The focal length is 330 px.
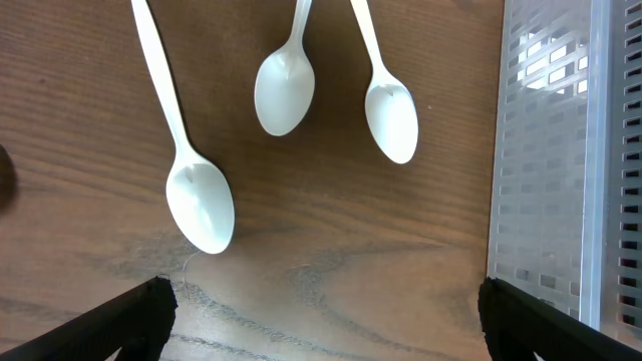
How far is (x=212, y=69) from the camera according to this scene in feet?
0.694

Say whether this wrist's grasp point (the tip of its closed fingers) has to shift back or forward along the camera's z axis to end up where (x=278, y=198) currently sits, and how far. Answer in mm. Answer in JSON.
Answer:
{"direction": "forward", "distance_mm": 119}

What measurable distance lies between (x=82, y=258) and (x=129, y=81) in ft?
0.362

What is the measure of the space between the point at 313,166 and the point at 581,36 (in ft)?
0.562

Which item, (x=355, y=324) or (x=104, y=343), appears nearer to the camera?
(x=104, y=343)

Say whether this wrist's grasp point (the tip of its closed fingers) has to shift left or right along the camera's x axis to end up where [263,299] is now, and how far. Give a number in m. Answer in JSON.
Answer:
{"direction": "left", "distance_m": 0.038}

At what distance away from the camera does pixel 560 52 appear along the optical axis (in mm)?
194

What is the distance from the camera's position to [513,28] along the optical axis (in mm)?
247

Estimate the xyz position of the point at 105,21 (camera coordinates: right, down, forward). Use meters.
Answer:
(-0.136, -0.100, 0.202)

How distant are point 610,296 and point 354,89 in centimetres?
18.4

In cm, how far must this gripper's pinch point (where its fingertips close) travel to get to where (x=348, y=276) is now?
12.9

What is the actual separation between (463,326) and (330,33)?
0.753 feet

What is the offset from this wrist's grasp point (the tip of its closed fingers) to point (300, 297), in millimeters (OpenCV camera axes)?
(-14, 42, 117)

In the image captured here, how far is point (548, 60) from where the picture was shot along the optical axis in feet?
0.671

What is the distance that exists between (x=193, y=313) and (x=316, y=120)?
146mm

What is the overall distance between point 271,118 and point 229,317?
0.421 ft

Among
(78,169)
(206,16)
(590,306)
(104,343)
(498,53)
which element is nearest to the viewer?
(104,343)

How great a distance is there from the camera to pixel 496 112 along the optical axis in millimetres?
250

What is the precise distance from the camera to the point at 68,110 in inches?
7.64

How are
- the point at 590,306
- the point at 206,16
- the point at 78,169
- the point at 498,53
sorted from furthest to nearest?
the point at 498,53, the point at 206,16, the point at 78,169, the point at 590,306

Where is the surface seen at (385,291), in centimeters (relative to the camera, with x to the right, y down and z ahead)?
(4.2, 7.6, 22.3)

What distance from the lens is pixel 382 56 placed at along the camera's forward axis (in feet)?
0.771

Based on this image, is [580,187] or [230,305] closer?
[580,187]

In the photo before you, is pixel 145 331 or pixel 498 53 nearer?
pixel 145 331

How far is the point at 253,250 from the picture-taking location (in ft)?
0.685

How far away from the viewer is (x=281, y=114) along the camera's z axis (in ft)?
0.693

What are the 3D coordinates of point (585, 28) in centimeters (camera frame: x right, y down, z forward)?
(14.3, -8.4, 17.7)
